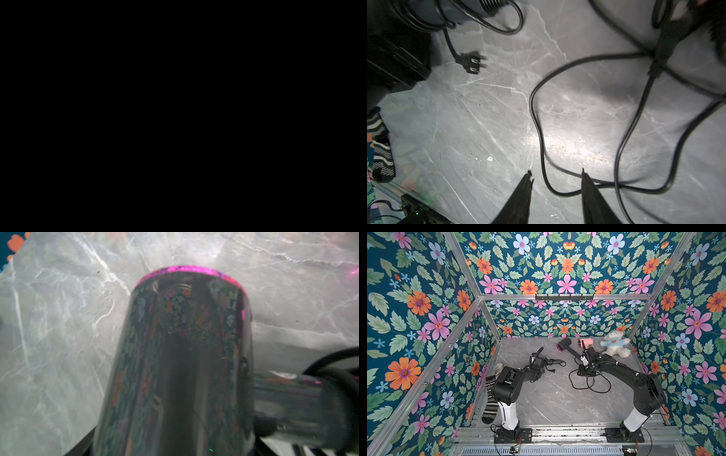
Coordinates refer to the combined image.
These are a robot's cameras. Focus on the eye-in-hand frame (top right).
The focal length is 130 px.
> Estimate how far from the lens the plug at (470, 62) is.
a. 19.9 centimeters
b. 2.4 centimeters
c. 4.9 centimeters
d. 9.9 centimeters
a. 19.9 centimeters
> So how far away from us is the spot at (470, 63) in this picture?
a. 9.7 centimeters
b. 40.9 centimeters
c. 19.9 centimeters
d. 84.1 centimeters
c. 19.9 centimeters
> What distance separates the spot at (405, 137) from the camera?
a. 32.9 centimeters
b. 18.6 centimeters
a. 32.9 centimeters
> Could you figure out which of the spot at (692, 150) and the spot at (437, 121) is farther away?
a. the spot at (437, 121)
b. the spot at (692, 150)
a. the spot at (437, 121)
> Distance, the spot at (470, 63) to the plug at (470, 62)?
0.2 centimeters
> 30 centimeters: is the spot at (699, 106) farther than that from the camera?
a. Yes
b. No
b. No
